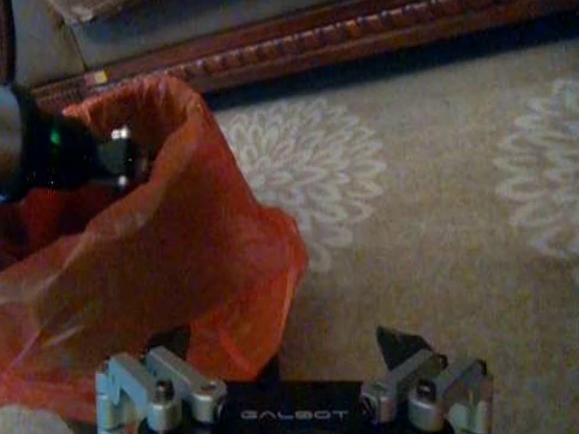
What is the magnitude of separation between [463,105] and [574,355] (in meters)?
0.385

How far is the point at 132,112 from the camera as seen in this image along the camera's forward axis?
0.404m

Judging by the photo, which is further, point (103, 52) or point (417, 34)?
point (103, 52)

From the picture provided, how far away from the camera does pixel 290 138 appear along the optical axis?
2.574ft

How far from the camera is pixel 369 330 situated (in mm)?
480

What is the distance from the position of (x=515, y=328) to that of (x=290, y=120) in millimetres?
517

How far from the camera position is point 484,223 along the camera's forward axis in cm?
53.4

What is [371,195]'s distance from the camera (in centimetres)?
62.4

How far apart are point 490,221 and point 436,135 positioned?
17.7 centimetres

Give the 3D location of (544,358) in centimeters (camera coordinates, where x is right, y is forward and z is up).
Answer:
(25.4, 41.1, -10.6)

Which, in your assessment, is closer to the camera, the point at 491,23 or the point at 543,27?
the point at 491,23

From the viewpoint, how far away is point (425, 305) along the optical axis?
0.481 meters

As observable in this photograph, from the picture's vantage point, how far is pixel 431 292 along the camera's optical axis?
489 mm

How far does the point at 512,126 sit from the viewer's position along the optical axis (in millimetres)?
636

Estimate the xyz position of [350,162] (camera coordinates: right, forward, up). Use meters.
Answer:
(0.104, 0.687, 0.070)

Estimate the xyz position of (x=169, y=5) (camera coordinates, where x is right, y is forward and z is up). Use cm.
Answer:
(-23.4, 74.6, 31.0)

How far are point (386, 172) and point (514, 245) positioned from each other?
206 millimetres

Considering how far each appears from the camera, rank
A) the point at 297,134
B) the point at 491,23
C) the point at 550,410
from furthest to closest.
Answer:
1. the point at 297,134
2. the point at 491,23
3. the point at 550,410

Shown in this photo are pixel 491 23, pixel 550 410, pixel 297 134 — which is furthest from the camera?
pixel 297 134

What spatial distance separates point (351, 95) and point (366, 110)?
0.063 metres

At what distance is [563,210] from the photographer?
0.513m

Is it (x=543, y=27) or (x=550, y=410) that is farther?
(x=543, y=27)

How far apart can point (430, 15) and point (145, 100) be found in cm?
50.6
